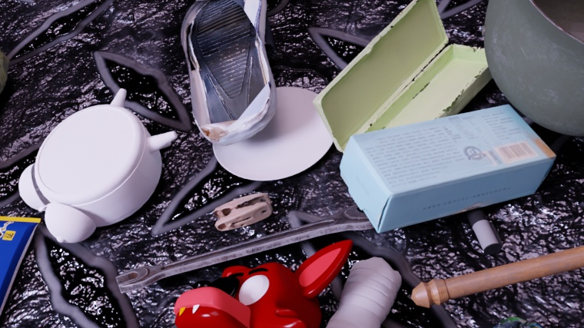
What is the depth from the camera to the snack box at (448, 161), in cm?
62.4
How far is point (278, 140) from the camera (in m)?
0.750
